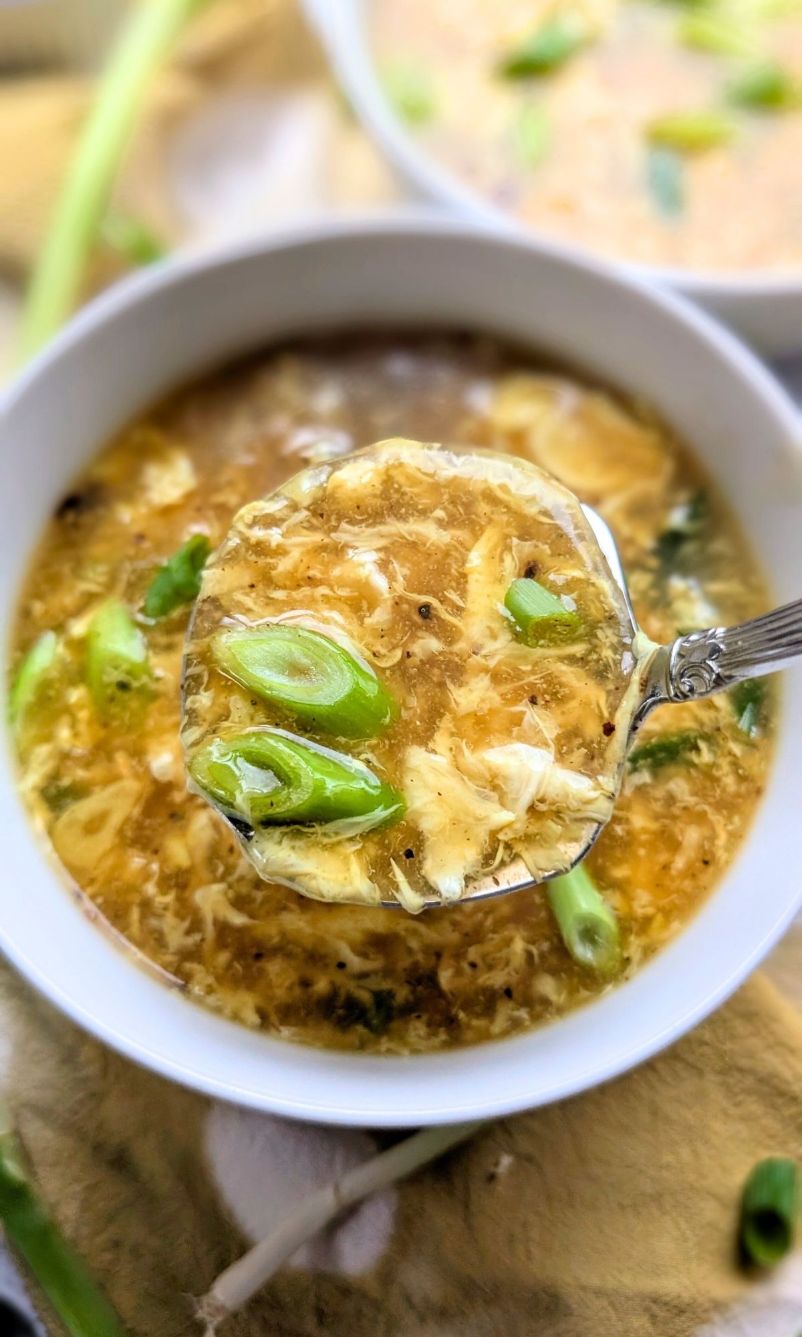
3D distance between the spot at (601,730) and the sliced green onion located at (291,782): 4.8 centimetres.
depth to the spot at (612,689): 24.3 centimetres.
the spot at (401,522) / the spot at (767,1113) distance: 11.9 centimetres.
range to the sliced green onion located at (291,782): 22.7 centimetres.
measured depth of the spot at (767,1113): 27.4 centimetres.
